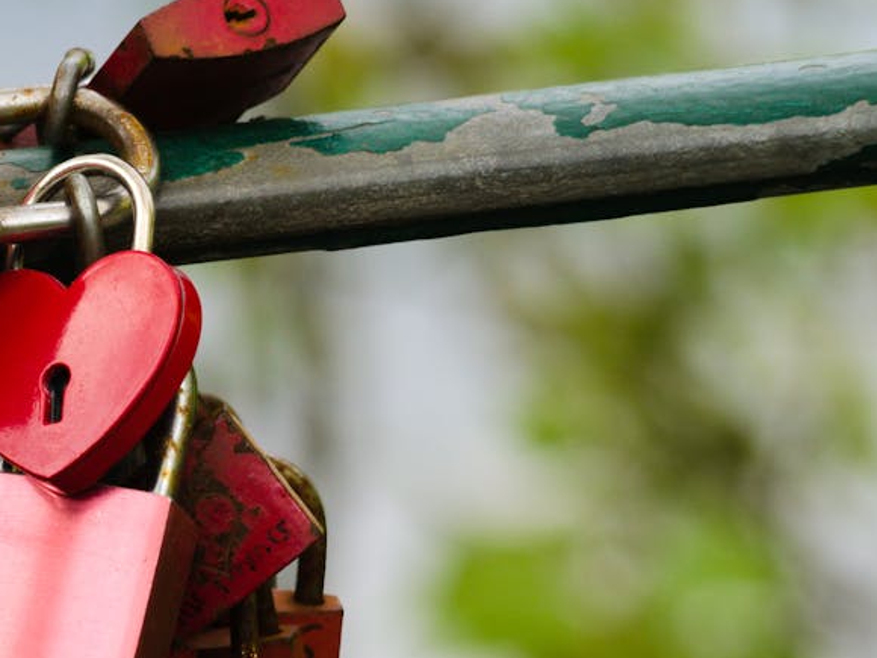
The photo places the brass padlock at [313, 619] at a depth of 47.9 cm.
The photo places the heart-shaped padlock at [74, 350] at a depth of 43.1 cm.
